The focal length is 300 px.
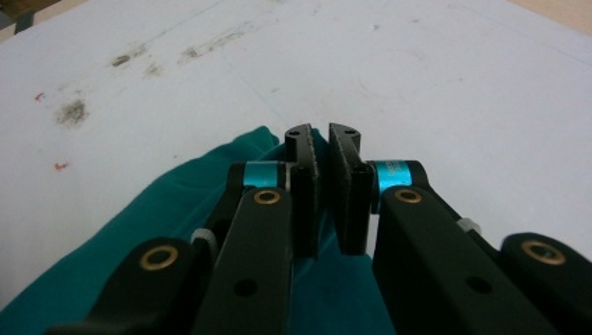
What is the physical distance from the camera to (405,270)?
6.4 centimetres

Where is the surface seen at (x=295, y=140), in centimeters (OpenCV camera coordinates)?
(0.0, -1.0, 11.3)

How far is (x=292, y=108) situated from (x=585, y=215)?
0.18 metres

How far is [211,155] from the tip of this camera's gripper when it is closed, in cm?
10.7

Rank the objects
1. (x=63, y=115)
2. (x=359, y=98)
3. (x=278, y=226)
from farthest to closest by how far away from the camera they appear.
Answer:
1. (x=63, y=115)
2. (x=359, y=98)
3. (x=278, y=226)

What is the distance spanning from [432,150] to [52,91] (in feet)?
1.07

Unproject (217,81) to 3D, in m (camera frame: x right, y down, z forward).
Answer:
(-0.064, -0.070, 0.248)

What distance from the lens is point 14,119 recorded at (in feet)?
0.88

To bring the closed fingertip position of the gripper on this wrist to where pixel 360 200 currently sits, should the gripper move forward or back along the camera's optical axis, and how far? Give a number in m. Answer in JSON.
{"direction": "back", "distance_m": 0.022}

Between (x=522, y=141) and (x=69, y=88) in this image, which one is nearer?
(x=522, y=141)

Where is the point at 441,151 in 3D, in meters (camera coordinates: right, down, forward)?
(0.090, -0.010, 0.185)

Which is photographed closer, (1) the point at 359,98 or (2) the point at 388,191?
(2) the point at 388,191

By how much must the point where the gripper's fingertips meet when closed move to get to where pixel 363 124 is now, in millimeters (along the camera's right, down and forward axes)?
(37, -35, 92)

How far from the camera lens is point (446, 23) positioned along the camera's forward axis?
0.24 meters

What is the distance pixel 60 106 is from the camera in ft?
0.87

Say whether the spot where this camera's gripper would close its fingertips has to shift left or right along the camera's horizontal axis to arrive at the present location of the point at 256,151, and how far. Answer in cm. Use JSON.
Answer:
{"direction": "left", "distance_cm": 3.4}

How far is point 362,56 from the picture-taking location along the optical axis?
237mm

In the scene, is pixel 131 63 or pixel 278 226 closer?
pixel 278 226

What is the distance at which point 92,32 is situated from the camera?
317mm

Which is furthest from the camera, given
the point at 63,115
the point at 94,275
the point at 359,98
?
the point at 63,115

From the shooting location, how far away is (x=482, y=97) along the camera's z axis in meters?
0.20

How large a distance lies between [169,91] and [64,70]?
0.13m

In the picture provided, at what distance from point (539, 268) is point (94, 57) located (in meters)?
0.36

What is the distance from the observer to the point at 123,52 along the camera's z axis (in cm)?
29.0

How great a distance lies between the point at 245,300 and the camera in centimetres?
4.7

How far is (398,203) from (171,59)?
0.26 meters

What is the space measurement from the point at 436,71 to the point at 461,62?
0.02 meters
